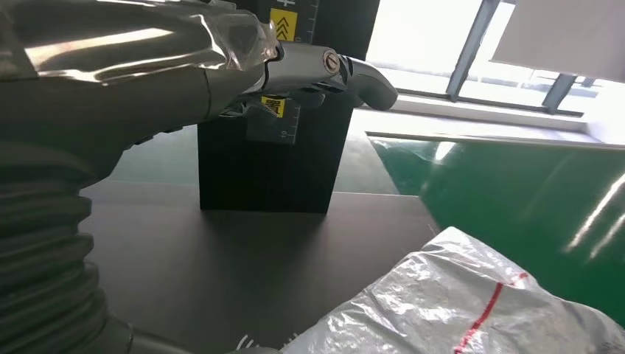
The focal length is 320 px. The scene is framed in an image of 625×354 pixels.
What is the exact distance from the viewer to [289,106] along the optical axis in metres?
0.315
